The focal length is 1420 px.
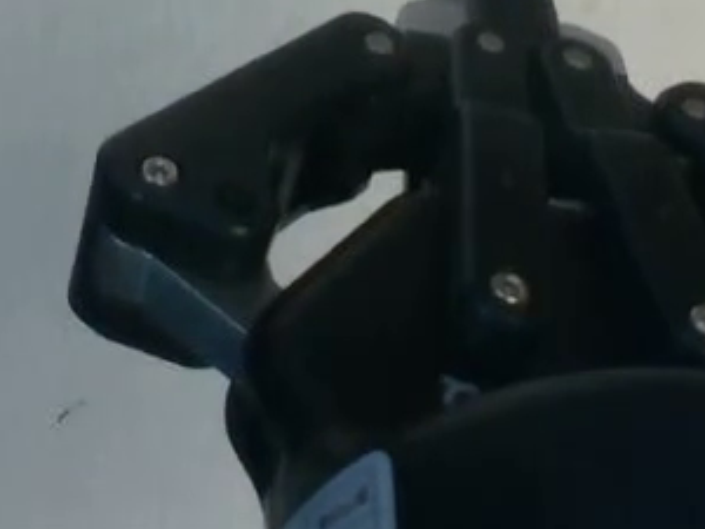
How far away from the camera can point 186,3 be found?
447 mm

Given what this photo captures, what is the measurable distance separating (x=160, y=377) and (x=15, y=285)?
0.07m

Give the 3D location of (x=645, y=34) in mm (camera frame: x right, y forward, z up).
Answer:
(94, 460, 74)

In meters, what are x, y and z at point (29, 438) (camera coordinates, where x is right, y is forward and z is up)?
(-0.123, 0.543, -0.066)

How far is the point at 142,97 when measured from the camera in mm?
465

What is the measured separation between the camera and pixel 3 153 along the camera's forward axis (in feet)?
1.56

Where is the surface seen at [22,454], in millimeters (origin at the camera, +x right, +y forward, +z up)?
(-127, 548, -73)

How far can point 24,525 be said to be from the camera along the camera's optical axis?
1.864 ft

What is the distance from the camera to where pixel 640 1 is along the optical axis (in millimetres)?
454

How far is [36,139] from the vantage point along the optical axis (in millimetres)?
472

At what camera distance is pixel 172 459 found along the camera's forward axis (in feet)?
1.81

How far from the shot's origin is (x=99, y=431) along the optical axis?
0.54 m

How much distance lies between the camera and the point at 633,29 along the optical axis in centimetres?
46.0
